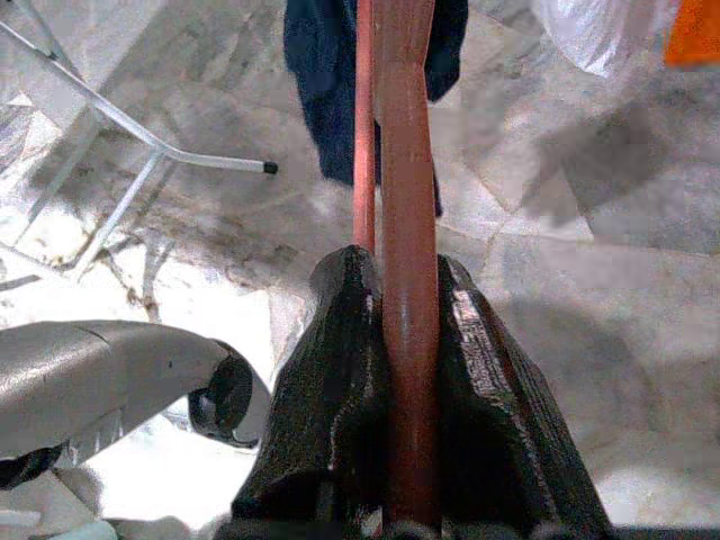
I need to know: is the surface at (673, 287) nearer the camera than the surface at (183, 383) is? Yes or no?
Answer:
No
Depth of the surface at (629, 206) from the viewer? Answer in cm. Tell me briefly.
Answer:
Close to 81.8 centimetres.
Let me know the depth of the surface at (520, 356). Answer in cm. Tell me briefly.
Answer:
6.5 centimetres from the camera.
For the surface at (153, 411) and the surface at (17, 200), whose distance to the camera is larger? Tell me briefly.
Answer:
Looks like the surface at (17, 200).
